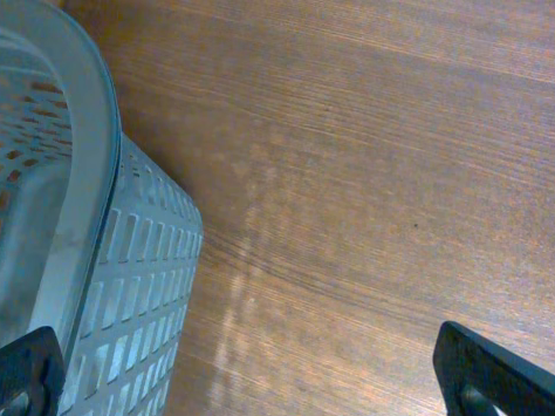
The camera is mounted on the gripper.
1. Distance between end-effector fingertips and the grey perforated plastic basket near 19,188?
17.4 in.
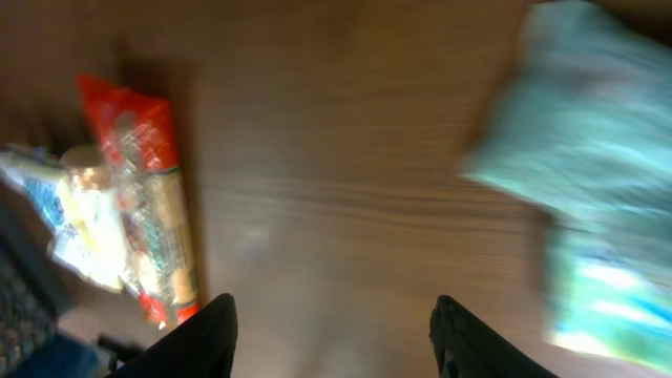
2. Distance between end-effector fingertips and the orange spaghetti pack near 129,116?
9.9 in.
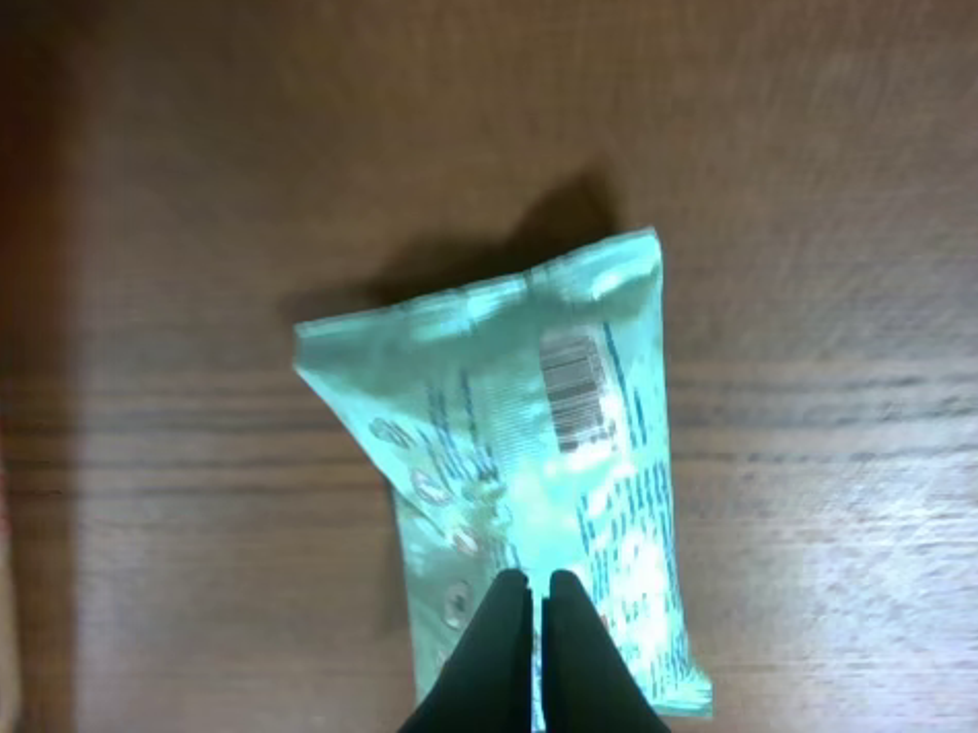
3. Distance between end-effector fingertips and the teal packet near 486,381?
2.4 in.
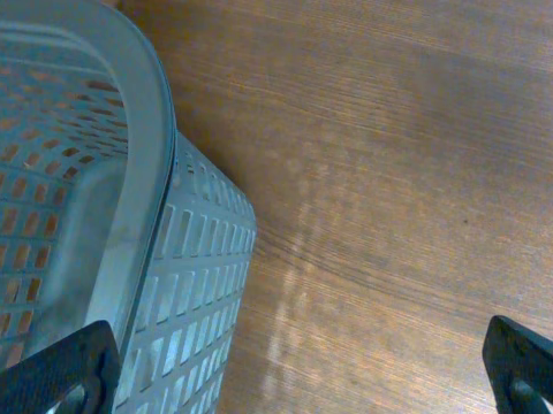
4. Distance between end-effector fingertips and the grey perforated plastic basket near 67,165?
16.8 in.
